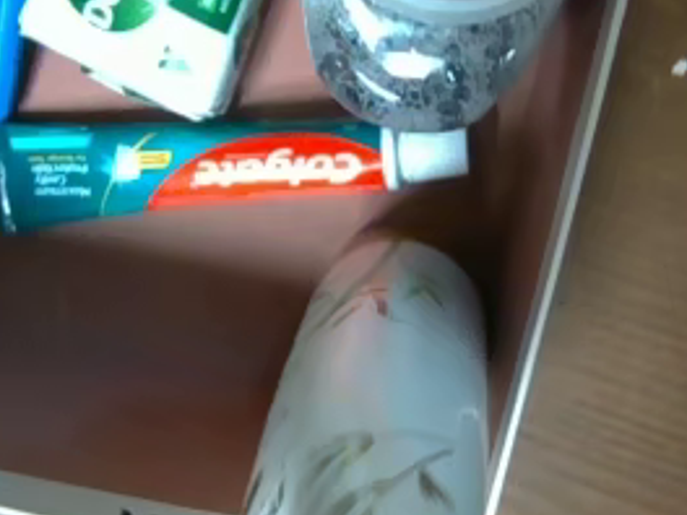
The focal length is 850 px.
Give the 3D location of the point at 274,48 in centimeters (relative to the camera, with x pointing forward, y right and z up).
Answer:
(24.6, -1.9, 6.0)

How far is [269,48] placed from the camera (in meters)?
0.25

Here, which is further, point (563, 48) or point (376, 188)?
point (376, 188)

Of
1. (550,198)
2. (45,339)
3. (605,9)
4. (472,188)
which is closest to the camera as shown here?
(605,9)

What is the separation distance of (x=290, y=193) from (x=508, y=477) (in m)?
0.12

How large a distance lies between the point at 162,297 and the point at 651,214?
153mm

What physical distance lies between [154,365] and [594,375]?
0.14 metres

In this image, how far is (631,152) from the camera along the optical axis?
0.24 m

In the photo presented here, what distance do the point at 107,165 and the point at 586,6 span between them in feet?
0.46

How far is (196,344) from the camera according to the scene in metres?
0.27

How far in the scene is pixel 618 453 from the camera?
10.63 inches

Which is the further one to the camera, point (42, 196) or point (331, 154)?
point (42, 196)

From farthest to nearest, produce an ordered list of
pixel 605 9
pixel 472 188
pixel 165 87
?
1. pixel 472 188
2. pixel 165 87
3. pixel 605 9

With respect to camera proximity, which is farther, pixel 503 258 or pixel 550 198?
pixel 503 258

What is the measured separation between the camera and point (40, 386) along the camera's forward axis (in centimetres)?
24.7

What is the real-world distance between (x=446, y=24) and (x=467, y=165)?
10.7cm

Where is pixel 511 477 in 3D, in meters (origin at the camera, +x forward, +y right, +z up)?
(0.277, 0.056, -0.074)

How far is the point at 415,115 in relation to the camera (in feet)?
0.52

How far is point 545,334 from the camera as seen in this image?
26.2 cm

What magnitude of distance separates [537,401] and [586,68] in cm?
13.6

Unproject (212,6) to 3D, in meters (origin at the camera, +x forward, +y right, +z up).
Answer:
(0.216, -0.032, 0.063)

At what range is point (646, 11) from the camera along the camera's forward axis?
23.3 cm

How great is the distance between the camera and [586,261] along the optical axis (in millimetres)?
254
